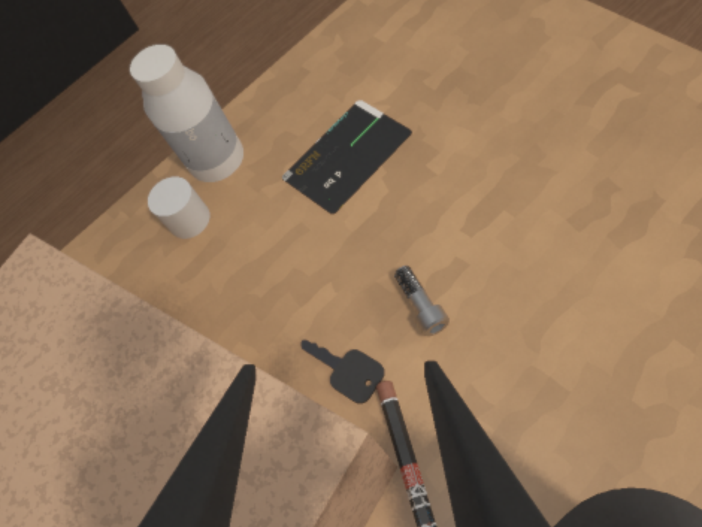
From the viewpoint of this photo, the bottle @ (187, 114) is 40.6 cm away.
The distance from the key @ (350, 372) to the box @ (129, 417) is 13.1 cm.
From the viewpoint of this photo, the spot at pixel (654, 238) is 37.7 cm away.
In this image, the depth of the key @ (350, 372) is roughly 37.5 cm.
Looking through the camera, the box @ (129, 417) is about 29.4 cm away.
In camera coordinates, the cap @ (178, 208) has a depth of 42.1 cm.
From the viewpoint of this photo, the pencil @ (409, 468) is 33.7 cm away.
